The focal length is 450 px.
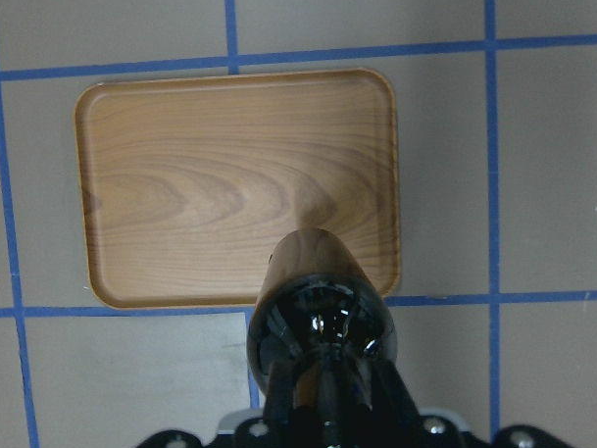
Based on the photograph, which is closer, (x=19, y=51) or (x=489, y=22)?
(x=489, y=22)

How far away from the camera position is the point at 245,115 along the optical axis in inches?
17.23

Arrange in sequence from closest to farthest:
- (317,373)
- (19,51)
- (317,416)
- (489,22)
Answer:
(317,416) < (317,373) < (489,22) < (19,51)

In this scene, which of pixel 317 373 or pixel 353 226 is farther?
pixel 353 226

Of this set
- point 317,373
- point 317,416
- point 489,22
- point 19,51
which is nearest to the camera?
point 317,416

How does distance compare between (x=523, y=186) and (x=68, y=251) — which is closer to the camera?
(x=523, y=186)

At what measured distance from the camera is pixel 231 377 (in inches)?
18.33

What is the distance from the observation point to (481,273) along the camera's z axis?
0.44 meters

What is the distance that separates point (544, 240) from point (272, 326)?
1.148 ft

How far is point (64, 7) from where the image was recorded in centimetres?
43.9

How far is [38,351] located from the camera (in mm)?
475

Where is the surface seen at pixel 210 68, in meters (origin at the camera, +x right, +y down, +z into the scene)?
(-0.085, -0.150, 0.437)

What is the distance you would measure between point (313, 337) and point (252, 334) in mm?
33

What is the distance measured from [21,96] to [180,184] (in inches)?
7.21

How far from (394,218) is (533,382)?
216 mm

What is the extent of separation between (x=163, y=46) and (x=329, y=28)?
0.16 m

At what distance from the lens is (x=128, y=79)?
44.2 centimetres

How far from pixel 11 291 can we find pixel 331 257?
39.8 centimetres

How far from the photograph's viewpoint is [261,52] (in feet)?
1.42

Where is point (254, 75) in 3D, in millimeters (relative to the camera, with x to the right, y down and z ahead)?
(-42, -141, 431)

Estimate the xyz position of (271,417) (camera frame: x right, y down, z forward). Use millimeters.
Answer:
(-7, 52, 121)

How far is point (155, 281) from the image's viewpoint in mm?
459

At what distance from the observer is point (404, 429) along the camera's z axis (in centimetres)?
11.6
